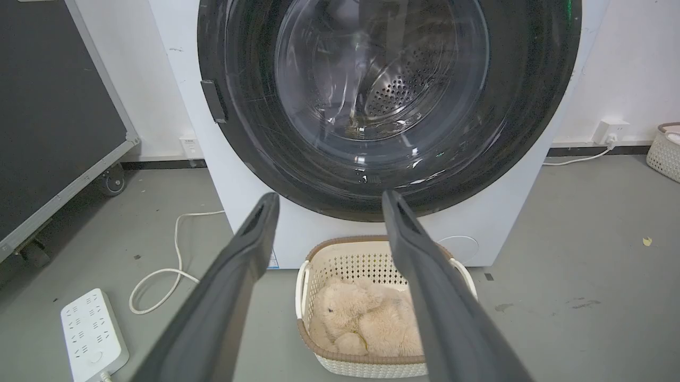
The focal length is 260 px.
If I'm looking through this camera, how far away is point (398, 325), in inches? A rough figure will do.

18 in

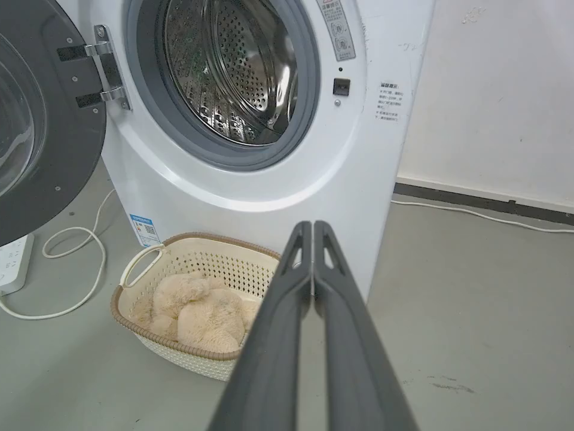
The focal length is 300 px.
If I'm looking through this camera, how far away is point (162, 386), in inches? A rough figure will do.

22 in

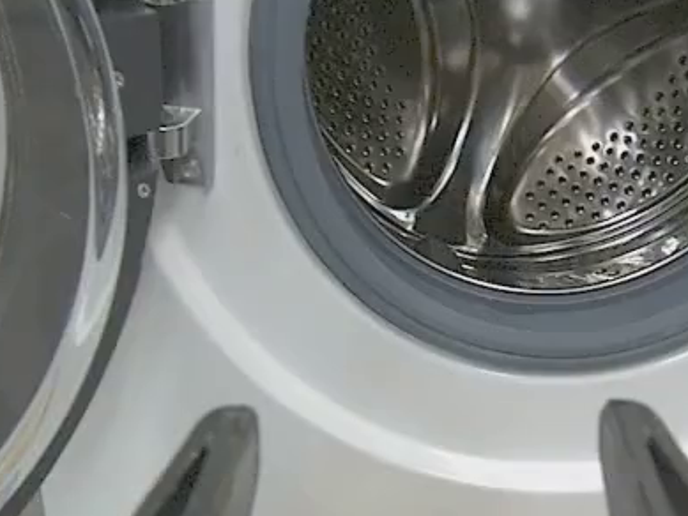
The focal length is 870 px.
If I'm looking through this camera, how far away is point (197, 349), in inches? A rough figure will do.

21 in

